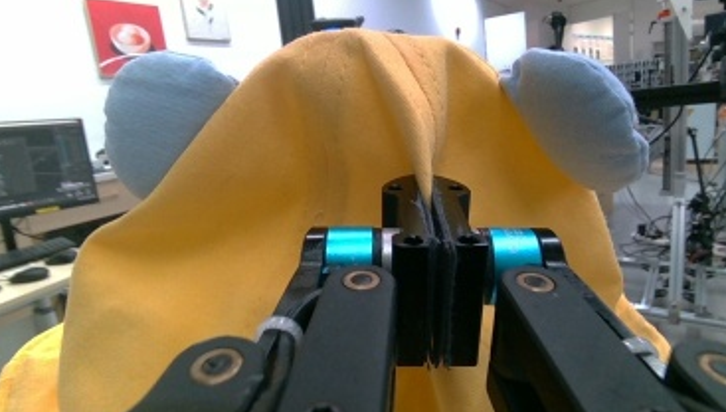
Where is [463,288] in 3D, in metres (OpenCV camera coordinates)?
(0.020, 0.016, 0.083)

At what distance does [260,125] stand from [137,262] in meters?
0.06

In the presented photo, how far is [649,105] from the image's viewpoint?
2.556 ft

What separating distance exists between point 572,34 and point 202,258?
5875mm

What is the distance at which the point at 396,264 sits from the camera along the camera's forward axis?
83 mm

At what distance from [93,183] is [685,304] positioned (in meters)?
2.64

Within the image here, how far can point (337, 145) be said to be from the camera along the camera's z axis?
0.14 metres

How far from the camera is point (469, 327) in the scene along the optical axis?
0.09m

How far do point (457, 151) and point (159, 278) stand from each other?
112 mm

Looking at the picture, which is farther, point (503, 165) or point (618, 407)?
point (503, 165)

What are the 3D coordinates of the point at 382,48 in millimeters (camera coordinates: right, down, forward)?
(7, -52, 141)

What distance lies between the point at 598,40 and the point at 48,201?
215.32 inches

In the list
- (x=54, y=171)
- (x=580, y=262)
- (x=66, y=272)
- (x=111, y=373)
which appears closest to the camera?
(x=111, y=373)

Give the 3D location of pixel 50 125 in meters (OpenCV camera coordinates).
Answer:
(-1.119, -0.288, 1.566)

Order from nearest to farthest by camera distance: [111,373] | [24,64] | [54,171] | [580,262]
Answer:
[111,373], [580,262], [54,171], [24,64]

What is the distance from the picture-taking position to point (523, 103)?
15.1cm

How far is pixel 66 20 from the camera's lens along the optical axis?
2.69 m

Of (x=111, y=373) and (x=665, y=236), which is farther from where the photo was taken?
(x=665, y=236)

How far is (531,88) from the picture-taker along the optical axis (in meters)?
0.15

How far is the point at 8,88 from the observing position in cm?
249.4

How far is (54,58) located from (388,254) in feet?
10.85

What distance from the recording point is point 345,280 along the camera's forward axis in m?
0.07

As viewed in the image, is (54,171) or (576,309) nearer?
(576,309)
